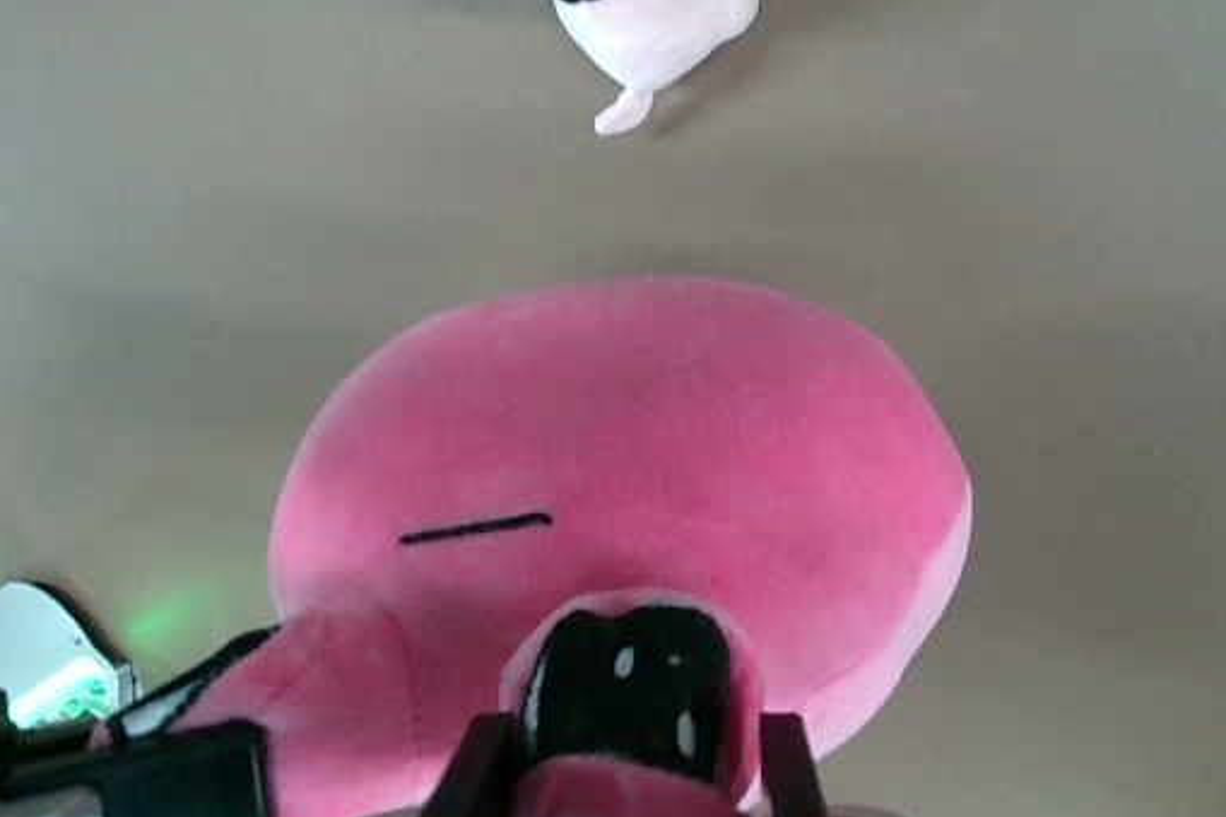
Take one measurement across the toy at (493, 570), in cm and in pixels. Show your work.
Actual span ≈ 14.6 cm
Opposite edges: (287, 481), (855, 728)
Apparent span = sqrt((855 - 287)^2 + (728 - 481)^2) = 619 px
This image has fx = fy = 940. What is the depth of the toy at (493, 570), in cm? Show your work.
Distance = focal length * actual span / apparent span = 940 * 14.6 / 619 = 22.2 cm
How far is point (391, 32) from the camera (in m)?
0.54
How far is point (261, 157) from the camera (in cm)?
61.1
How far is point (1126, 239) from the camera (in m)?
0.43
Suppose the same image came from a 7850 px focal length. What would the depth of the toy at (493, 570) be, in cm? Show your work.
Distance = focal length * actual span / apparent span = 7850 * 14.6 / 619 = 185.2 cm
